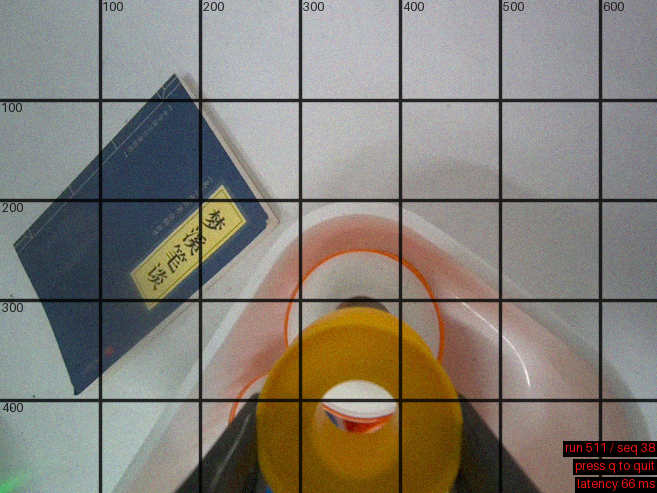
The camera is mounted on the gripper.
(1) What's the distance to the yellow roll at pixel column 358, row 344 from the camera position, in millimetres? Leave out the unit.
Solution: 81
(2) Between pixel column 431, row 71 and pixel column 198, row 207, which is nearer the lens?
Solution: pixel column 431, row 71
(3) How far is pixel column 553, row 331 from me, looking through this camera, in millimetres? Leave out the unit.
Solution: 104
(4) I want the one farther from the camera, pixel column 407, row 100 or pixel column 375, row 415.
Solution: pixel column 407, row 100
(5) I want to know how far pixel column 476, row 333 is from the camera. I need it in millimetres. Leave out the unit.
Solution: 164
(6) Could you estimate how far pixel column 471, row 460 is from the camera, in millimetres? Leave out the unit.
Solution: 71
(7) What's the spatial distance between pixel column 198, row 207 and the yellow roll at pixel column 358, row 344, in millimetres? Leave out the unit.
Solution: 169
